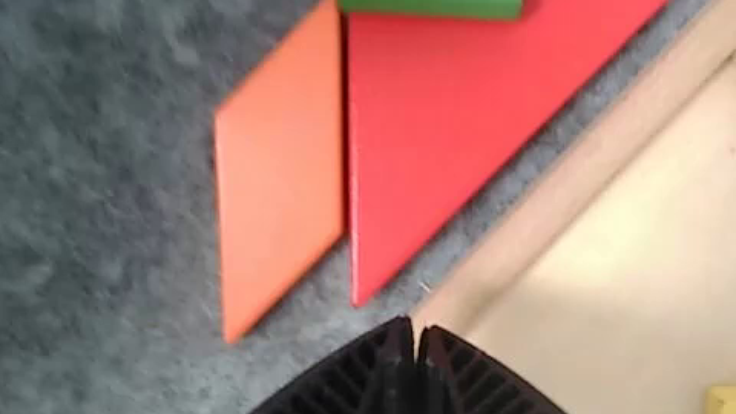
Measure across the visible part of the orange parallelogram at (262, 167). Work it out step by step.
Real span ~ 2.5 cm
Endpoints: (215, 169), (342, 166)
Apparent span = sqrt((342 - 215)**2 + (169 - 166)**2) = 127 px
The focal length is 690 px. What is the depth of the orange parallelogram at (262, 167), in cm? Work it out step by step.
Distance from the camera = focal length * real span / apparent span = 690 * 2.5 / 127 = 13.6 cm
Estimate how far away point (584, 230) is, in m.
0.153
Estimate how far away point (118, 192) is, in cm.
14.8
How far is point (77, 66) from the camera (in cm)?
14.4
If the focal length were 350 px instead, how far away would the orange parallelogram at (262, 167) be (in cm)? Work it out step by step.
Distance from the camera = focal length * real span / apparent span = 350 * 2.5 / 127 = 6.9 cm
